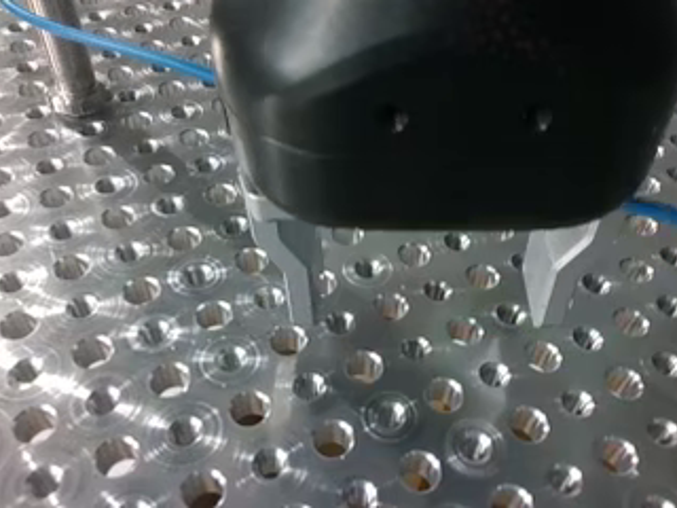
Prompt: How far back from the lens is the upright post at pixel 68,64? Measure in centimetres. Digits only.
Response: 20.2

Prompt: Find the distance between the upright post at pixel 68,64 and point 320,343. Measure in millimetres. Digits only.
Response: 119

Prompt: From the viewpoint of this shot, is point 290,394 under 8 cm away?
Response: no

